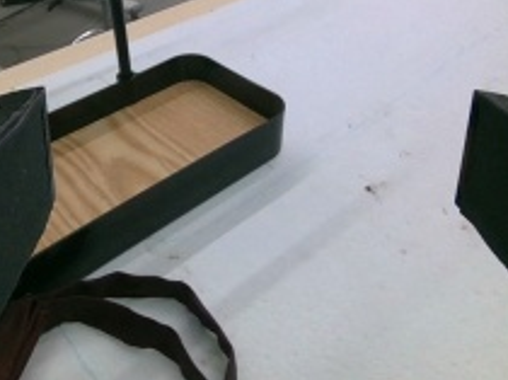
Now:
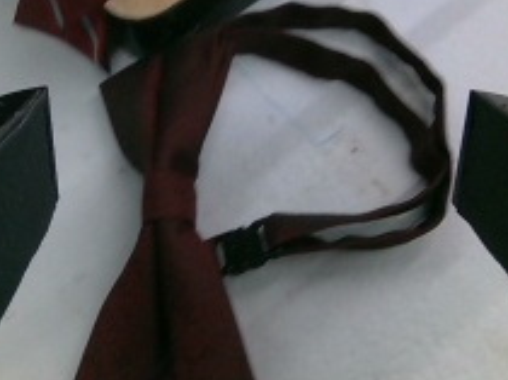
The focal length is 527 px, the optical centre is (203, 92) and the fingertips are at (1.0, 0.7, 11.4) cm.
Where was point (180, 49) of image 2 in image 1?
[7, 317]
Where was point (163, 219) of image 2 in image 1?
out of view
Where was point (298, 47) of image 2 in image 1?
[120, 315]
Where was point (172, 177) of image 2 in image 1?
out of view
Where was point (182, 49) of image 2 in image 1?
[5, 314]
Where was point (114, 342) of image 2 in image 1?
out of view
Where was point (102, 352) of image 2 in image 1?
out of view
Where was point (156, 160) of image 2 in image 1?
out of view
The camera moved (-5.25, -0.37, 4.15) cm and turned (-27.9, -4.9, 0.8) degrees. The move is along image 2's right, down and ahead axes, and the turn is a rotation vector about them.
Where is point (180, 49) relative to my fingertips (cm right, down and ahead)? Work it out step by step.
Match in image 1: (7, 317)
Lens distortion: small
Corrected for the turn = (7, 317) rotated by (27.9, 4.9, -0.8) degrees = (71, 48)
Shift in x = 71 - 180 = -109 px
Pixels from centre = 71 - 203 = -132 px
Depth = (focal length * move right - pixels from centre * move ahead) / shift = (527 * (-5.25) - (-132) * 4.15) / (-109) = (-2766.75 - (-547.8)) / (-109) = -2218.95 / (-109) = 20.4 cm
Right of the camera = (x - centre x) * depth / focal length = (180 - 203) * 20.4 / 527 = -0.9 cm
Down from the camera = (y - centre y) * depth / focal length = (49 - 92) * 20.4 / 527 = -1.7 cm
From the fingertips = (right, down, depth) - fingertips = (-0.9, -1.7, 20.4) - (1.0, 0.7, 11.4) = (-1.9, -2.4, 9.0) cm
Is that point where the fingertips would close? no
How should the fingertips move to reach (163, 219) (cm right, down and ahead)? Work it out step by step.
Match in image 1: out of view, so can't triangulate
Estimated depth ~ 16.0 cm
Right of the camera = (x - centre x) * depth / focal length = (163 - 203) * 16.0 / 527 = -1.2 cm
Down from the camera = (y - centre y) * depth / focal length = (219 - 92) * 16.0 / 527 = 3.9 cm
From the fingertips = (right, down, depth) - fingertips = (-1.2, 3.9, 16.0) - (1.0, 0.7, 11.4) = (-2.2, 3.2, 4.6) cm
Is that point where the fingertips would close? no
